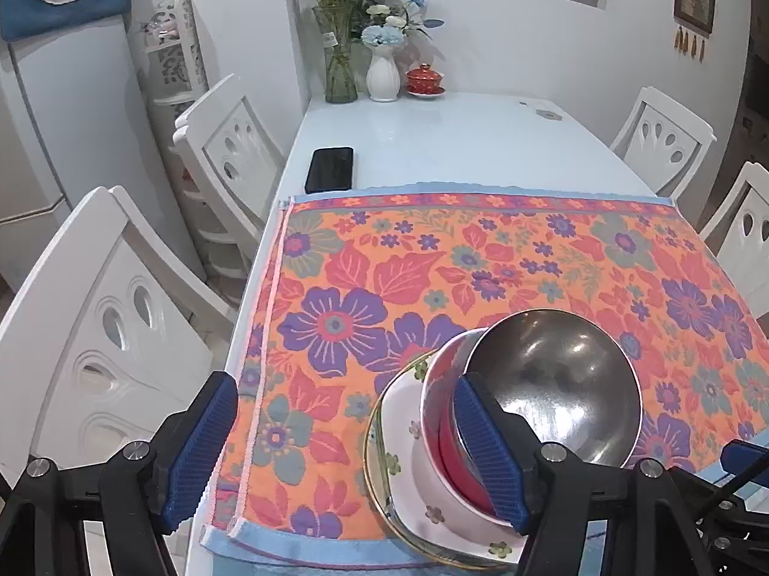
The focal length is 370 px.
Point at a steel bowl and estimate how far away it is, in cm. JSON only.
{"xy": [550, 366], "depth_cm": 20.8}
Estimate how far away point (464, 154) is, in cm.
66.9
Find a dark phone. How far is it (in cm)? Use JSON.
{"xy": [331, 167], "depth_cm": 63.9}
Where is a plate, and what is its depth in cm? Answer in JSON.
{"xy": [411, 498], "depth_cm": 21.0}
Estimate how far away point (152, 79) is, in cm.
94.3
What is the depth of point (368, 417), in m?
0.306
